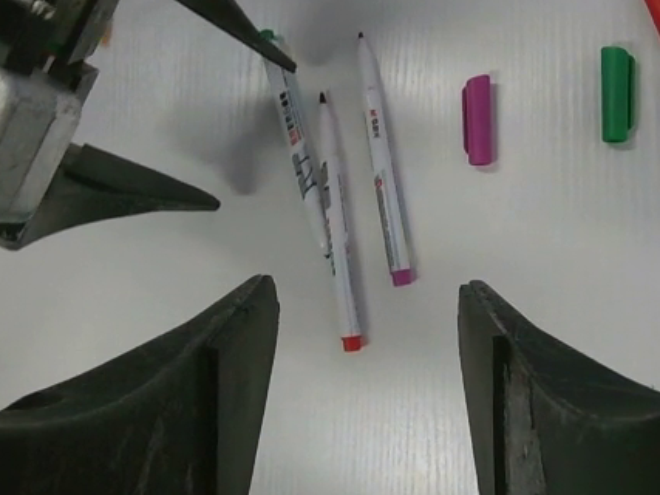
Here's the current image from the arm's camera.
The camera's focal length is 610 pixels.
How far forward, along the gripper's axis, is the magenta cap located at (x=476, y=95) from the tips of the jaws? No need to be exact. Tell me briefly.
6 inches more.
Figure out whether the magenta cap located at (x=476, y=95) lies left or right of the hand. Tell me briefly.
I'd say right.
